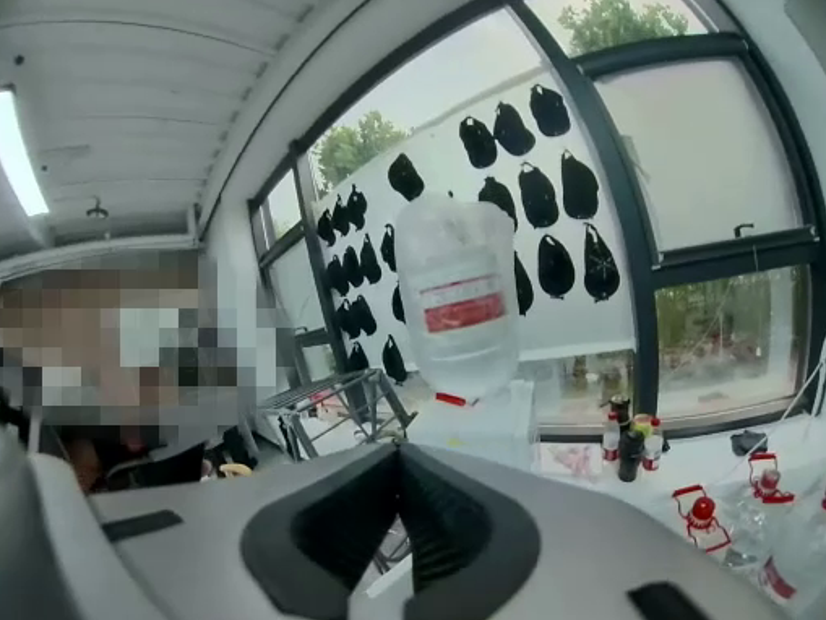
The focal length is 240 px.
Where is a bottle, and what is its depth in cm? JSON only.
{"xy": [461, 294], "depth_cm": 50.2}
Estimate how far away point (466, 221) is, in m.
0.463
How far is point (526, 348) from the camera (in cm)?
101.6
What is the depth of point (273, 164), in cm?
169.5
